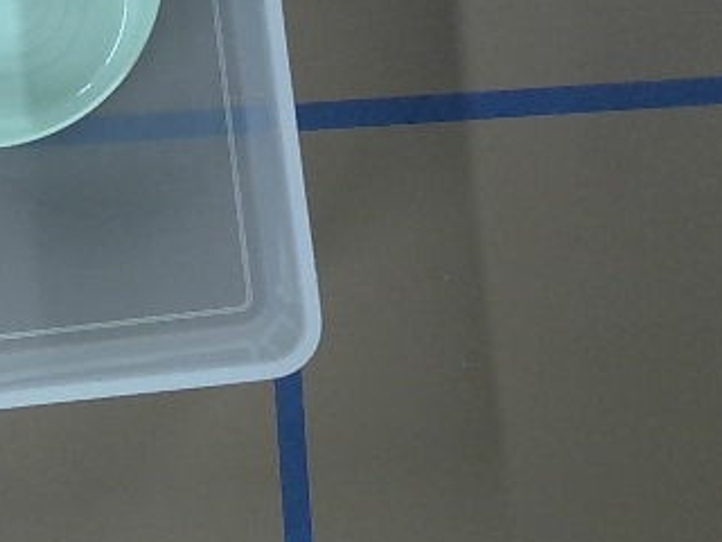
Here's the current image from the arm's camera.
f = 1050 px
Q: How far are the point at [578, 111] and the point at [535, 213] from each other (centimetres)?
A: 4.0 centimetres
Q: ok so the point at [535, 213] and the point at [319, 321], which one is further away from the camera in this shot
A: The point at [535, 213]
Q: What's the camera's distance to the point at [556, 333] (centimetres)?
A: 38.9 centimetres
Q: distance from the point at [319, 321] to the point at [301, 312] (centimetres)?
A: 0.9 centimetres
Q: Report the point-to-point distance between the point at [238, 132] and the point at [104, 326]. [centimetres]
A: 8.5 centimetres
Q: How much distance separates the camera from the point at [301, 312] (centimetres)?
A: 28.8 centimetres
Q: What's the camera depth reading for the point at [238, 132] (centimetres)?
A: 37.6 centimetres
